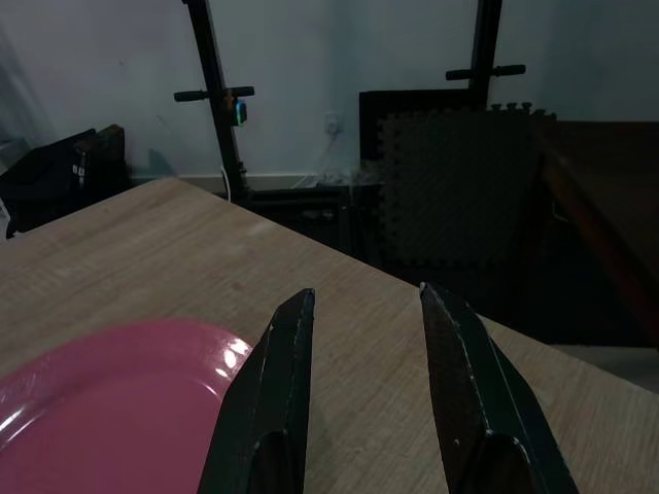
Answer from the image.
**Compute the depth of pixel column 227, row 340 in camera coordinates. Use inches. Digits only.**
12.0

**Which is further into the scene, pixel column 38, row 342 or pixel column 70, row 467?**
pixel column 38, row 342

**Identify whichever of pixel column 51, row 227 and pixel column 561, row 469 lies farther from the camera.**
pixel column 51, row 227

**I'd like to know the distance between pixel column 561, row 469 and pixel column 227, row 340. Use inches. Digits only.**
10.6

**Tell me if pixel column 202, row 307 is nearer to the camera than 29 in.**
Yep

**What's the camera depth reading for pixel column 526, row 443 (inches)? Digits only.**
2.5

